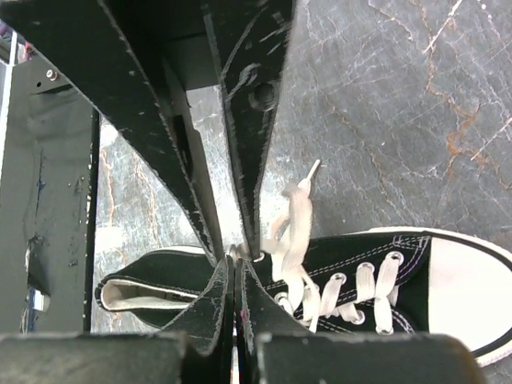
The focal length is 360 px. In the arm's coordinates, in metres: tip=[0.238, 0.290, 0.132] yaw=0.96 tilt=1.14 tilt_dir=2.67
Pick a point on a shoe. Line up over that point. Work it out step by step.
Shoe: at (160, 284)
Spot straight below the gripper: (272, 284)
Gap right in the image ≈ -0.073 m
Gap up in the image ≈ 0.001 m
Image right, in the arm's axes = (cos(yaw), sin(yaw)) = (cos(0.96), sin(0.96)) = (0.574, 0.819)
Image up, in the arm's axes = (-sin(yaw), cos(yaw)) = (-0.819, 0.574)
Move = gap right * image right + gap up * image up = -0.073 * (0.574, 0.819) + 0.001 * (-0.819, 0.574) = (-0.043, -0.059) m
Target = tip + move = (0.238, 0.290) + (-0.043, -0.059) = (0.195, 0.231) m
Length of the move = sqrt((-0.043)^2 + (-0.059)^2) = 0.073 m
Lined up already (within 0.02 m)? 0.073 >= 0.02, so no
